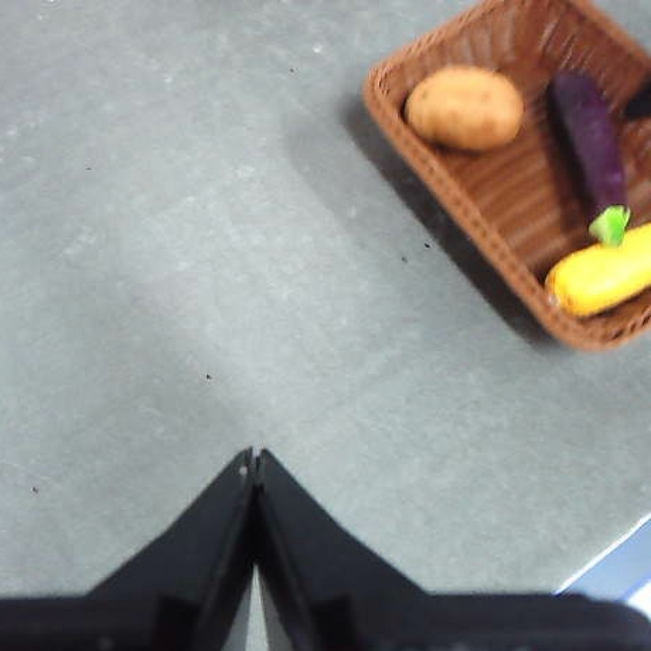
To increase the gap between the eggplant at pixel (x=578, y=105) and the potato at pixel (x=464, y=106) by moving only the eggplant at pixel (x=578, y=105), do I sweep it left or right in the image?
right
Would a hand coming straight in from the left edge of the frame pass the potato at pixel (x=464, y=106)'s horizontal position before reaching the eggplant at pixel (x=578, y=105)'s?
yes
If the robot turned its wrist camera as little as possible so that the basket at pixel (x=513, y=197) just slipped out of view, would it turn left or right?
left
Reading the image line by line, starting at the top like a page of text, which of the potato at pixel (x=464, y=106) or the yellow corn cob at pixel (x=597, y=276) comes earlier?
the potato
